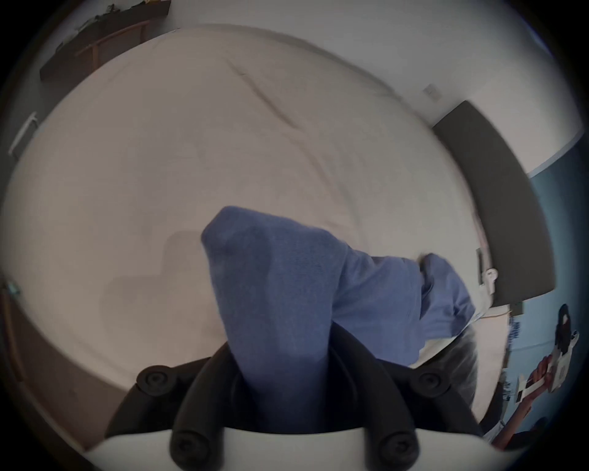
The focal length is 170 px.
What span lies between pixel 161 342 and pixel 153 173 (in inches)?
6.64

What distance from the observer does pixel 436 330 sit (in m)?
0.22

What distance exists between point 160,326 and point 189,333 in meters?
0.03

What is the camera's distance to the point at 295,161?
8.48 inches

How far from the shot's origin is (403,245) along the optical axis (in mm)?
251

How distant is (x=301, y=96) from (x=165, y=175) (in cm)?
30.8

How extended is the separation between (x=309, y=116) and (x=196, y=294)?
32.3 centimetres

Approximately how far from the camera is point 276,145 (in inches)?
8.37

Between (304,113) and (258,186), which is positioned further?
(304,113)

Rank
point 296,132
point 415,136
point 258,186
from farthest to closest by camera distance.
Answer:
point 415,136 → point 296,132 → point 258,186

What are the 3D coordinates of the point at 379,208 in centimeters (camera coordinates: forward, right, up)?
(25.2, 13.3, 4.5)

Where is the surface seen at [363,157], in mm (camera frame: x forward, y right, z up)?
(285, 126, 146)

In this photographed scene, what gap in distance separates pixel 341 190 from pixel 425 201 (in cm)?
27.7

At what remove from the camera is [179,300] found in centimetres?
12.1

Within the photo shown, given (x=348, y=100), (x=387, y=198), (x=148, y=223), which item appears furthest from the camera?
(x=348, y=100)

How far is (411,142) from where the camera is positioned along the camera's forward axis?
47.0 cm

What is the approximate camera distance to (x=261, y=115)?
223 millimetres

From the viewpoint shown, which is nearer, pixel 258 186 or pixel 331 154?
pixel 258 186

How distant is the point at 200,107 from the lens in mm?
188

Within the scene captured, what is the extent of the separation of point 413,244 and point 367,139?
23.8cm

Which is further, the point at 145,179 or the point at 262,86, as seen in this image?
the point at 262,86

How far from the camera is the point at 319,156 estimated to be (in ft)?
0.78

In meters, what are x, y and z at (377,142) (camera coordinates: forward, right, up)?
(0.336, 0.190, 0.218)
